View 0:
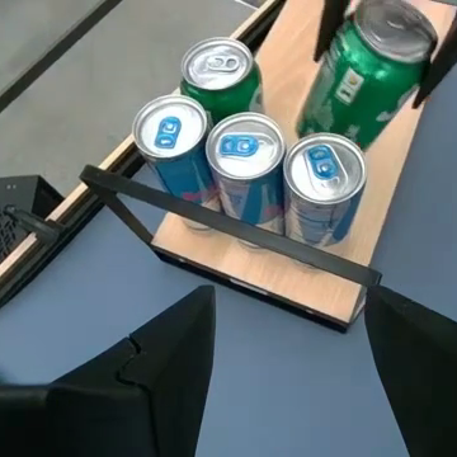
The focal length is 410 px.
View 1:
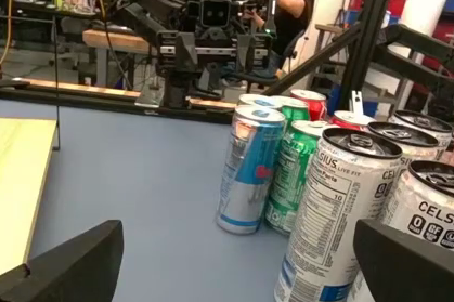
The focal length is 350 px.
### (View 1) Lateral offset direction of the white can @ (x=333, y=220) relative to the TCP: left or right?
right

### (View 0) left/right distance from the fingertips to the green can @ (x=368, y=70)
2.4 in to the right

